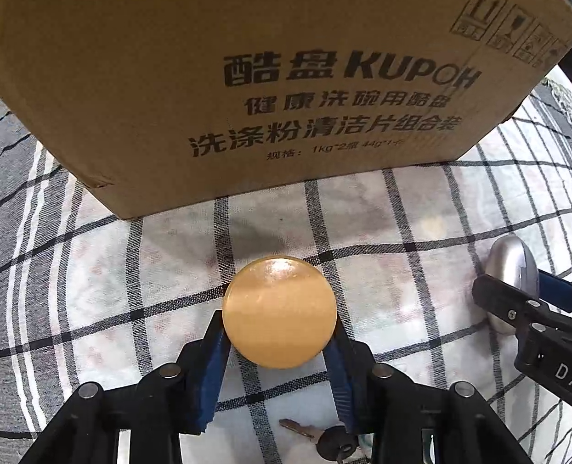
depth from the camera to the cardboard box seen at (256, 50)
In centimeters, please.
Approximately 6.4 cm.
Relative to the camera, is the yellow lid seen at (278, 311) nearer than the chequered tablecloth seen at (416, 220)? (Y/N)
Y.
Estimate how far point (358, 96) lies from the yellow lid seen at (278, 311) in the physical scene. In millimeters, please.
Approximately 82 mm.
